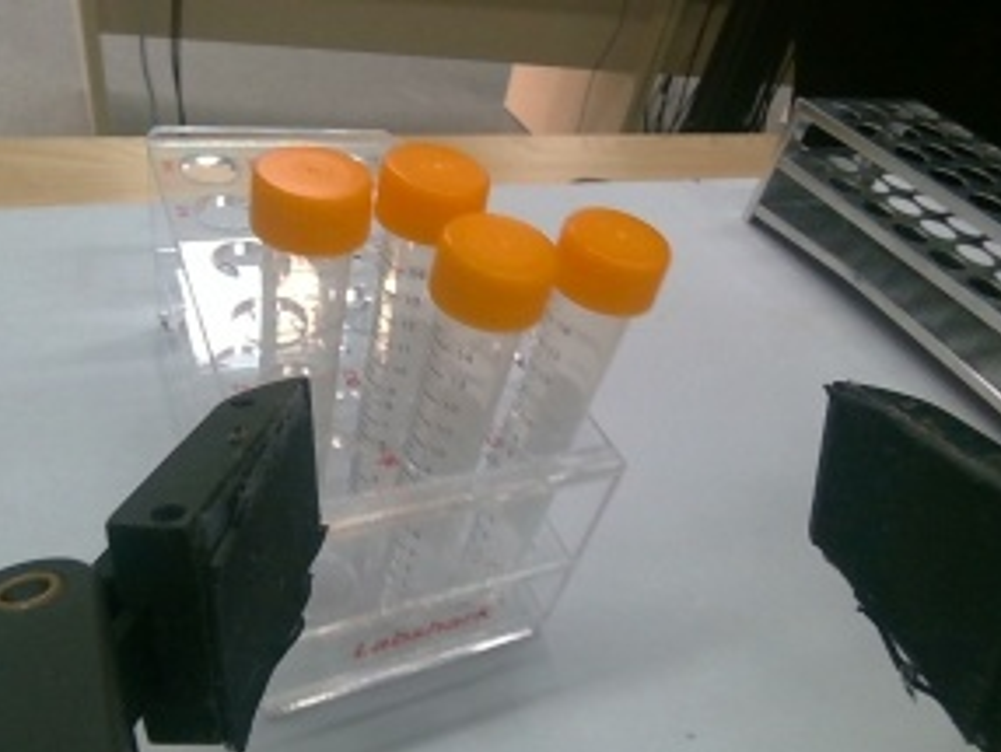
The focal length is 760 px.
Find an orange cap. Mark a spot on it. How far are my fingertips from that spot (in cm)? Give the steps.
Where the fingertips would meet: at (558, 462), depth ~ 11.2 cm
Orange cap: at (313, 183), depth ~ 12.7 cm
Forward = object depth - fingertip depth = 12.7 - 11.2 = 1.5 cm
Right of the fingertips ~ -4.0 cm
Down from the fingertips ~ -4.6 cm
Distance = sqrt(forward**2 + right**2 + down**2) = sqrt(1.5**2 + (-4.0)**2 + (-4.6)**2) = 6.3 cm
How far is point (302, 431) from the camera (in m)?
0.09
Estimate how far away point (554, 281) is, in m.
0.13
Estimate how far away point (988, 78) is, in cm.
102.8
